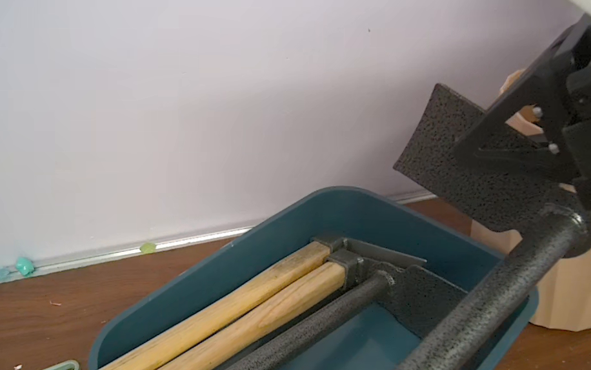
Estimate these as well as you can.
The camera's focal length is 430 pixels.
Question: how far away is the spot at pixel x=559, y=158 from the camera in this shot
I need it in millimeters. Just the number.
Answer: 256

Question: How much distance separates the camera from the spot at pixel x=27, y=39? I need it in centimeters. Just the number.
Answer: 42.3

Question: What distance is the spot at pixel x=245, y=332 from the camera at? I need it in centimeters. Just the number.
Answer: 35.7

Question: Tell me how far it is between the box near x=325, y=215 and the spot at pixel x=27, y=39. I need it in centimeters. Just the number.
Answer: 35.0

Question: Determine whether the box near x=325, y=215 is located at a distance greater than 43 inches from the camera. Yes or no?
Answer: no

